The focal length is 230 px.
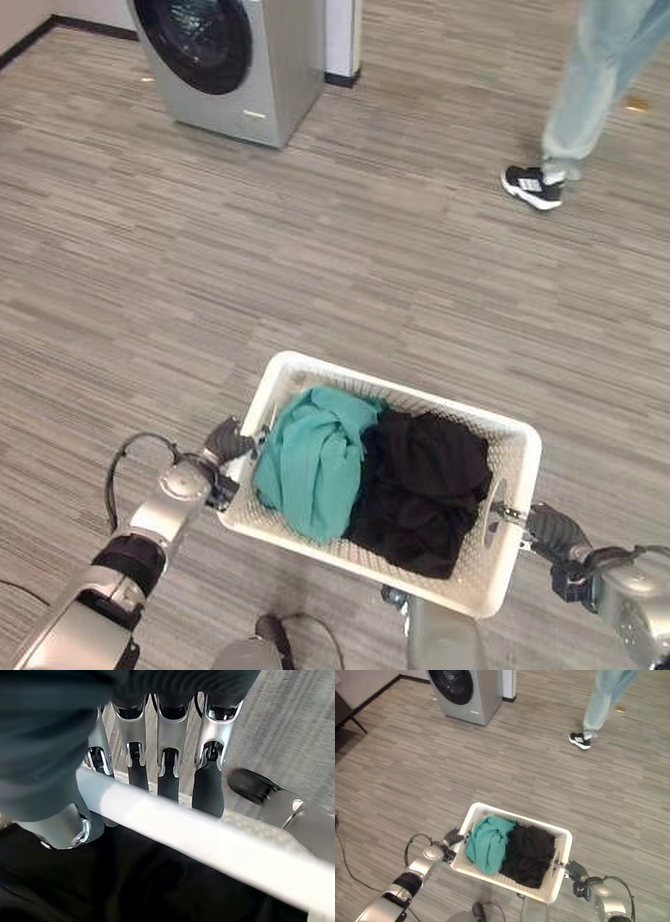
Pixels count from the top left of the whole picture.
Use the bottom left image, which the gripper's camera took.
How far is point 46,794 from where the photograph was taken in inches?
2.44

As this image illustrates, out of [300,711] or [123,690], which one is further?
[300,711]

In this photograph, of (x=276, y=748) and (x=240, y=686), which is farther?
(x=276, y=748)

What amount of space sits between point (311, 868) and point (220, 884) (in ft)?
0.298

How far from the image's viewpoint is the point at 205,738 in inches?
4.59

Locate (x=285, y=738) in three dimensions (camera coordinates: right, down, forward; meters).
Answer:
(0.289, -0.139, 0.608)

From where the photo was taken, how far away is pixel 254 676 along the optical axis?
76 millimetres

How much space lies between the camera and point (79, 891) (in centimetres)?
15.6

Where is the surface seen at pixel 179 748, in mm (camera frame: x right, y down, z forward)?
(7, -28, 143)

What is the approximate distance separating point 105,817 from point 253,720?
618 mm

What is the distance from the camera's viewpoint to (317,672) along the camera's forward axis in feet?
1.876

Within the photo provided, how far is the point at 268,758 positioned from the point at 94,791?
0.617 metres

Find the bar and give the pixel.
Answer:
(220, 852)

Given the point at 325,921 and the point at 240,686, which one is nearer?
the point at 240,686

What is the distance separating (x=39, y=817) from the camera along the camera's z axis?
68 millimetres

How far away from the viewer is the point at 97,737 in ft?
0.364

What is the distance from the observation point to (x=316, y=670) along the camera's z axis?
57.2cm
